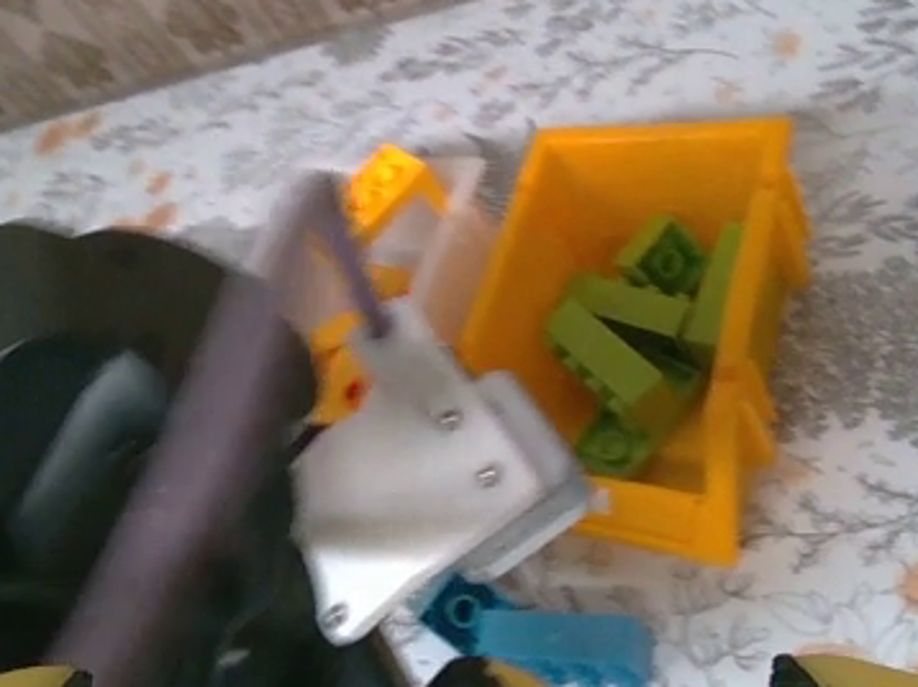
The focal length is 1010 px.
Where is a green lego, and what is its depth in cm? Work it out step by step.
Location: (660, 257)
Edges: (642, 286), (691, 237)
Span in pixels = sqrt((691 - 642)^2 + (286 - 237)^2) = 69 px
Real span: about 3.3 cm
Distance = focal length * real span / span in pixels = 1010 * 3.3 / 69 = 48.3 cm
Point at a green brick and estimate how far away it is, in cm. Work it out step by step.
Location: (593, 352)
Edges: (550, 320), (670, 420)
Span in pixels = sqrt((670 - 550)^2 + (420 - 320)^2) = 156 px
Real span: about 6.8 cm
Distance = focal length * real span / span in pixels = 1010 * 6.8 / 156 = 44.0 cm
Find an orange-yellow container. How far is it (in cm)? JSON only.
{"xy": [593, 185], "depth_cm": 48.2}
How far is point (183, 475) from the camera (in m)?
0.178
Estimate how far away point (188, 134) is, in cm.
75.9
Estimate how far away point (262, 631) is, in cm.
24.9
